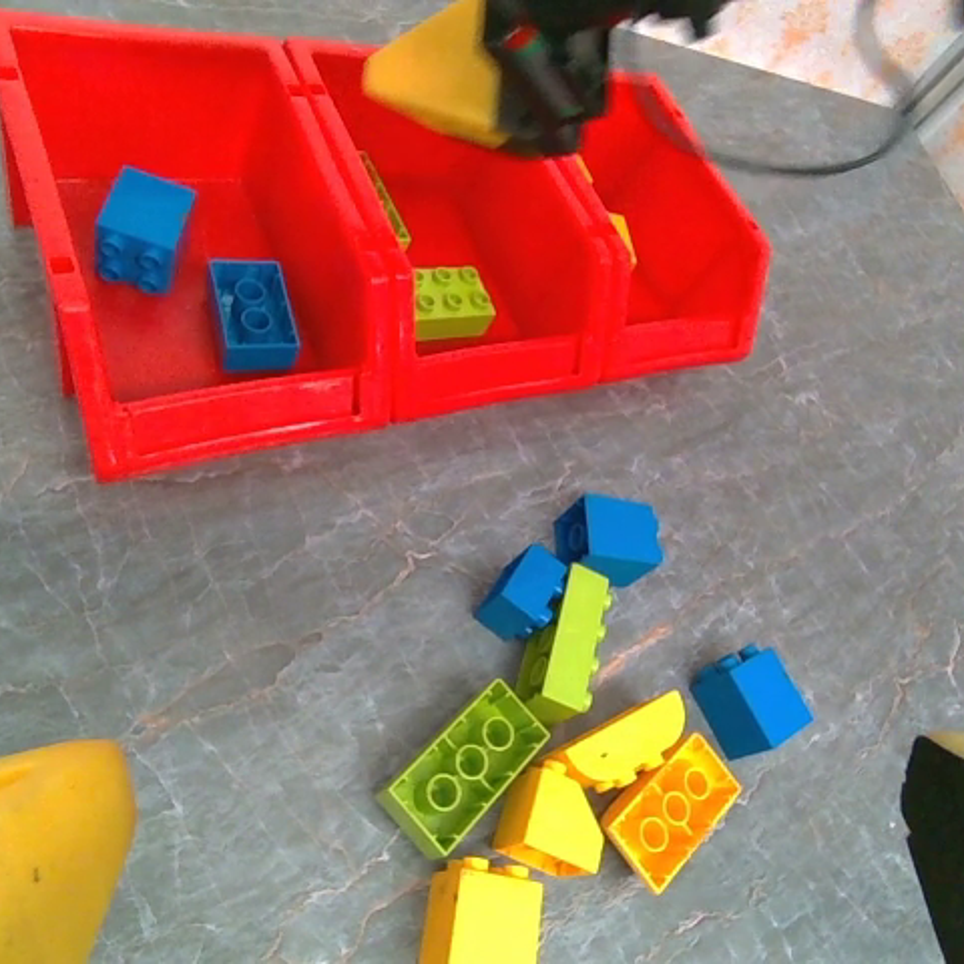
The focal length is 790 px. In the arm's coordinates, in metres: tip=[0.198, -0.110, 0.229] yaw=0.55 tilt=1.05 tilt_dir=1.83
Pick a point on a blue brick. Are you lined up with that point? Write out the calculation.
Blue brick: pixel (607, 533)
Where the gripper would land if it went straight down: (233, 882)
Offset right in the picture ≈ 0.139 m
Offset up in the picture ≈ 0.148 m
Picture right, in the arm's axes = (cos(yaw), sin(yaw)) = (cos(0.55), sin(0.55)) = (0.853, 0.523)
Picture up, in the arm's axes = (-sin(yaw), cos(yaw)) = (-0.523, 0.853)
Move = offset right · picture right + offset up · picture up = 0.139 · (0.853, 0.523) + 0.148 · (-0.523, 0.853) = (0.041, 0.199) m
Target = tip + move = (0.198, -0.110) + (0.041, 0.199) = (0.239, 0.089) m
Distance to move = √(0.041² + 0.199²) = 0.203 m
Lined up (within 0.02 m)? 0.203 ≥ 0.02, so no
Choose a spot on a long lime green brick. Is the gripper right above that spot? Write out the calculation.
Long lime green brick: pixel (468, 764)
Where the gripper would land if it went straight down: (233, 882)
Offset right in the picture ≈ 0.079 m
Offset up in the picture ≈ 0.043 m
Picture right, in the arm's axes = (cos(yaw), sin(yaw)) = (cos(0.55), sin(0.55)) = (0.853, 0.523)
Picture up, in the arm's axes = (-sin(yaw), cos(yaw)) = (-0.523, 0.853)
Move = offset right · picture right + offset up · picture up = 0.079 · (0.853, 0.523) + 0.043 · (-0.523, 0.853) = (0.045, 0.078) m
Target = tip + move = (0.198, -0.110) + (0.045, 0.078) = (0.243, -0.032) m
Distance to move = √(0.045² + 0.078²) = 0.090 m
Lined up (within 0.02 m)? 0.090 ≥ 0.02, so no
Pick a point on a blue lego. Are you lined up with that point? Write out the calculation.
Blue lego: pixel (143, 215)
Where the gripper would land if it went straight down: (233, 882)
Offset right in the picture ≈ -0.085 m
Offset up in the picture ≈ 0.252 m
Picture right, in the arm's axes = (cos(yaw), sin(yaw)) = (cos(0.55), sin(0.55)) = (0.853, 0.523)
Picture up, in the arm's axes = (-sin(yaw), cos(yaw)) = (-0.523, 0.853)
Move = offset right · picture right + offset up · picture up = -0.085 · (0.853, 0.523) + 0.252 · (-0.523, 0.853) = (-0.204, 0.171) m
Target = tip + move = (0.198, -0.110) + (-0.204, 0.171) = (-0.006, 0.061) m
Distance to move = √((-0.204)² + 0.171²) = 0.266 m
Lined up (within 0.02 m)? 0.266 ≥ 0.02, so no
